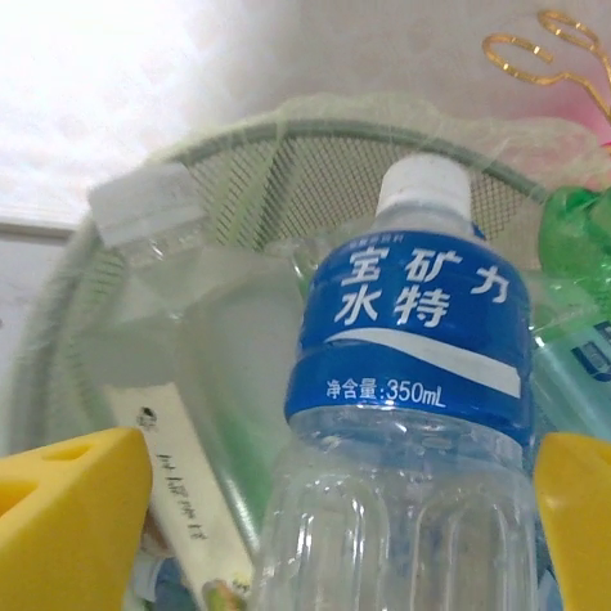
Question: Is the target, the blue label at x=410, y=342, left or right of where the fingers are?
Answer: right

